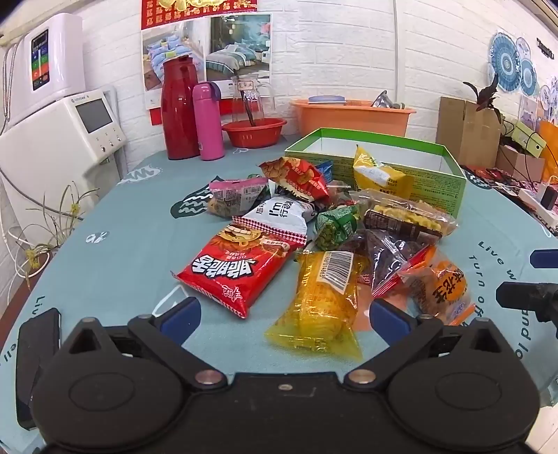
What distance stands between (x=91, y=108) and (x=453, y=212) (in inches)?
34.38

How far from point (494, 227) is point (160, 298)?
45.7 cm

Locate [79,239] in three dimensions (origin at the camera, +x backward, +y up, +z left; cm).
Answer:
(-32.8, 0.0, 33.9)

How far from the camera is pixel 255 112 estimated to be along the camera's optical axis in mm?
682

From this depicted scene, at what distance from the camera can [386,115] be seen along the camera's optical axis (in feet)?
1.77

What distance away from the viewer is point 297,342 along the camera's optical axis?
0.574 feet

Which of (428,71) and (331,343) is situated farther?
(428,71)

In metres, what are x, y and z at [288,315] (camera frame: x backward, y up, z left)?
(-0.179, -0.053, -0.002)

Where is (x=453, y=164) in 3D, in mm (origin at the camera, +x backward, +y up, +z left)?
(-358, 125, -281)

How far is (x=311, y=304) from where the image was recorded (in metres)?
0.17

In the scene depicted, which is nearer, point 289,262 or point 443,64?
point 289,262

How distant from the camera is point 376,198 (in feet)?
0.72

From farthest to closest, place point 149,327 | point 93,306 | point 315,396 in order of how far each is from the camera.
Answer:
point 93,306
point 149,327
point 315,396

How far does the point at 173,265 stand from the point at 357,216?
0.21 meters

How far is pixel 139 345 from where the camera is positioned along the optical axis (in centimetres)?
7.5

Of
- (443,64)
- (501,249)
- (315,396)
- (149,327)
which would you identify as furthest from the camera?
(443,64)

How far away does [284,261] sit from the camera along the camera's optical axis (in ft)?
0.82

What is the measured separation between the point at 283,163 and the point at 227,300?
6.34 inches

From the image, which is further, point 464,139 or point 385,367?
point 464,139

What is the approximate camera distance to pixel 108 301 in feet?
0.73

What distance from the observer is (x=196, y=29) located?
537 mm

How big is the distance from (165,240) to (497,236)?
46.4 centimetres

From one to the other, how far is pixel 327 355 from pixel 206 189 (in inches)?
14.25
